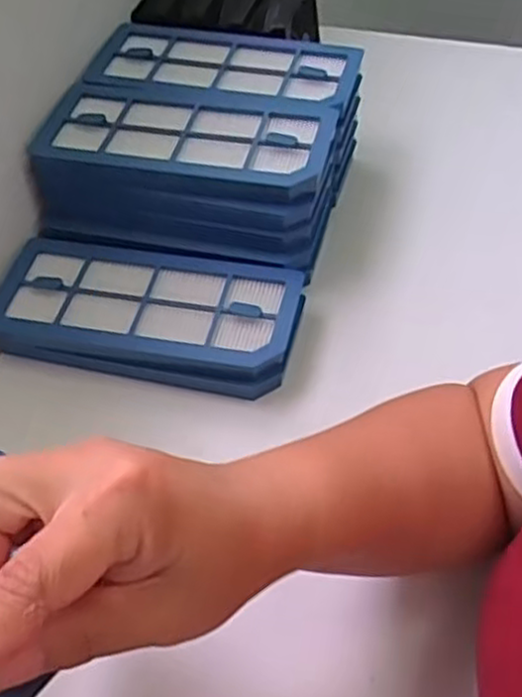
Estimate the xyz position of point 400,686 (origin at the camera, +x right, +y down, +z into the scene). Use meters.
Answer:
(0.076, 0.183, 0.384)

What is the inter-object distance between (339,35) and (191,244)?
37.6cm

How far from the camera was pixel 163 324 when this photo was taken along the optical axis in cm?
49.9

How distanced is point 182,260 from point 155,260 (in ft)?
0.066

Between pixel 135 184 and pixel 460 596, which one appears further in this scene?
pixel 135 184

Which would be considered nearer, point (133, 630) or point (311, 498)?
point (133, 630)

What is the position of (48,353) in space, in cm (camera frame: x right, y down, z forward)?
(-14.7, 0.3, 50.4)

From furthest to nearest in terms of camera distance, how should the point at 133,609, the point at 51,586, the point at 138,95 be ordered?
1. the point at 138,95
2. the point at 133,609
3. the point at 51,586

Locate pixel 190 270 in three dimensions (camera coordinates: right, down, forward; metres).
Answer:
(-0.050, -0.056, 0.520)

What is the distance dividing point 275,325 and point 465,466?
0.189 meters

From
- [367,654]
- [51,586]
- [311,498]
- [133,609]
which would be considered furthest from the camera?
[367,654]

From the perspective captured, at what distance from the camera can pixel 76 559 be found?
19.5 cm

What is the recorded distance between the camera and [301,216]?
1.644 ft

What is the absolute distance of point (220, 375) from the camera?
0.476 metres

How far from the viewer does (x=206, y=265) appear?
51.7cm

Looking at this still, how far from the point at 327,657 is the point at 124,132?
1.248 feet

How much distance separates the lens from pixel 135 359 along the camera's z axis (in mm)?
487

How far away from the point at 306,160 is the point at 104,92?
170 millimetres

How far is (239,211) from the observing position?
0.501m

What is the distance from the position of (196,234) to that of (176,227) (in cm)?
1.5

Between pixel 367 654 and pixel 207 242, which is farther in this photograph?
pixel 207 242

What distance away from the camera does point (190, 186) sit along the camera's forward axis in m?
0.503

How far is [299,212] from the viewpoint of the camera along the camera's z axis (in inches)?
19.58
